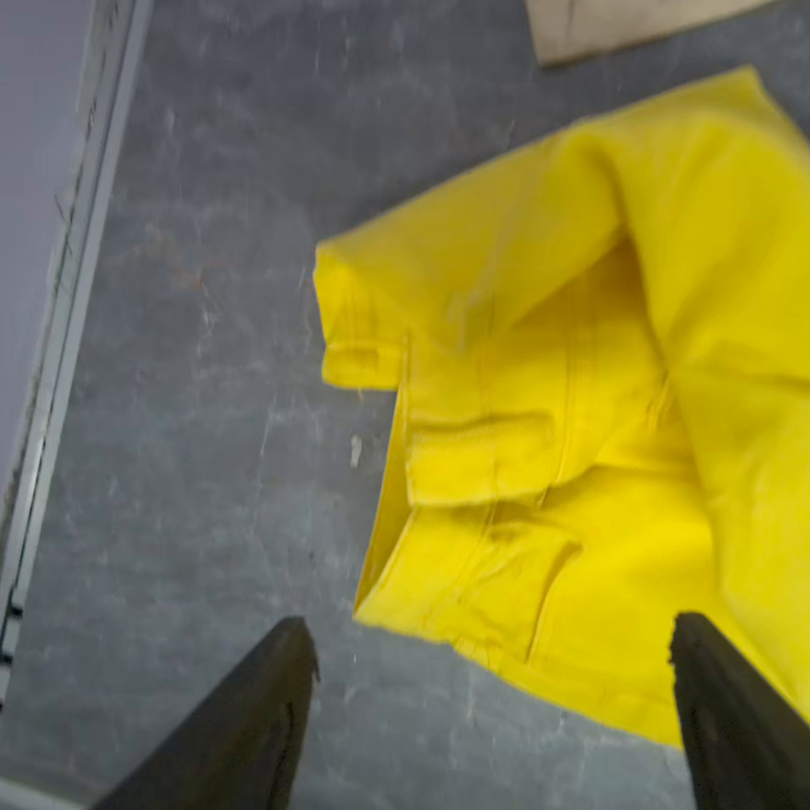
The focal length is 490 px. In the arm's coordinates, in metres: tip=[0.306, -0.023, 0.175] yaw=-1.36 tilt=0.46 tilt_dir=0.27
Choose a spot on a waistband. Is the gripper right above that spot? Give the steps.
Waistband: at (455, 453)
Spot straight below the gripper: (485, 510)
Offset right in the image ≈ -0.011 m
Offset up in the image ≈ 0.021 m
Image right, in the arm's axes = (cos(yaw), sin(yaw)) = (cos(-1.36), sin(-1.36)) = (0.209, -0.978)
Image up, in the arm's axes = (-sin(yaw), cos(yaw)) = (0.978, 0.209)
Move = offset right * image right + offset up * image up = -0.011 * (0.209, -0.978) + 0.021 * (0.978, 0.209) = (0.018, 0.015) m
New position = tip + move = (0.306, -0.023) + (0.018, 0.015) = (0.324, -0.008) m
Distance to move = sqrt(0.018^2 + 0.015^2) = 0.023 m
Lined up (within 0.02 m)? 0.023 >= 0.02, so no
